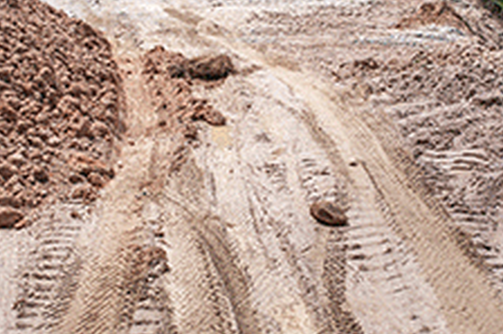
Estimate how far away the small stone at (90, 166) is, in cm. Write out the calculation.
Edges: (68, 160), (112, 174)
Actual span ≈ 31.3 cm
Apparent span = √((112 − 68)² + (174 − 160)²) = 46 px
Focal length ≈ 650 px
Depth = focal length × actual span / apparent span = 650 × 31.3 / 46 = 442.3 cm
